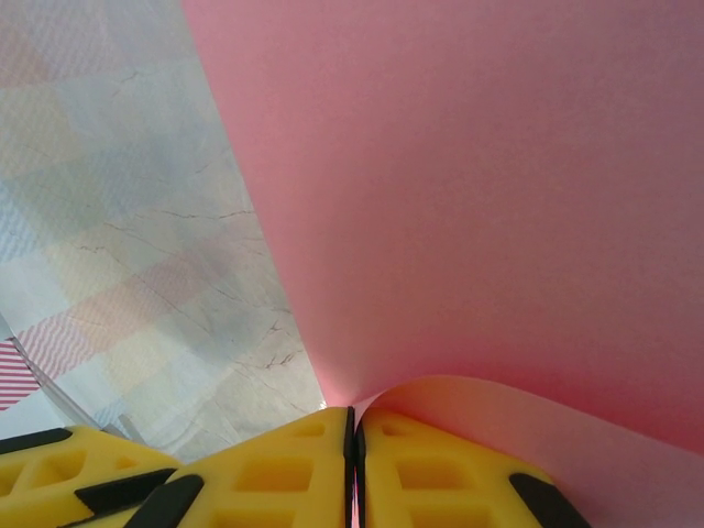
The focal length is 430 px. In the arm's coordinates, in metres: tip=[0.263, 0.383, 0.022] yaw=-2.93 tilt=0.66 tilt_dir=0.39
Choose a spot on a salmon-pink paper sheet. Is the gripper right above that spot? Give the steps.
Salmon-pink paper sheet: pixel (473, 171)
Spot straight below the gripper: (371, 408)
Gap right in the image ≈ 0.016 m
Gap up in the image ≈ 0.058 m
Image right, in the arm's axes = (cos(yaw), sin(yaw)) = (cos(-2.93), sin(-2.93)) = (-0.978, -0.210)
Image up, in the arm's axes = (-sin(yaw), cos(yaw)) = (0.210, -0.978)
Move = gap right · image right + gap up · image up = 0.016 · (-0.978, -0.210) + 0.058 · (0.210, -0.978) = (-0.003, -0.060) m
New position = tip + move = (0.263, 0.383) + (-0.003, -0.060) = (0.260, 0.323) m
Distance to move = √((-0.003)² + (-0.060)²) = 0.060 m
Lined up (within 0.02 m)? 0.060 ≥ 0.02, so no
